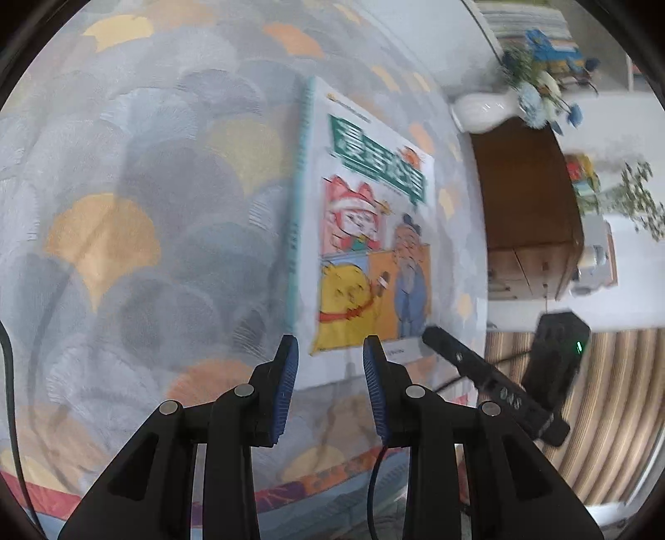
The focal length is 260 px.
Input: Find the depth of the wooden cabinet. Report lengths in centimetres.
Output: 40.4 cm
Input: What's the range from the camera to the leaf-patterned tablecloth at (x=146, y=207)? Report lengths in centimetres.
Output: 8.4 cm
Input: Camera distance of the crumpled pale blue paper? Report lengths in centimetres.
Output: Not in view
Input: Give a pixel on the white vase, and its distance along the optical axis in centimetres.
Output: (x=481, y=109), 37.1 cm
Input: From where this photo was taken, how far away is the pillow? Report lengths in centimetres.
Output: Not in the image
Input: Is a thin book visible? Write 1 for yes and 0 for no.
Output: 1
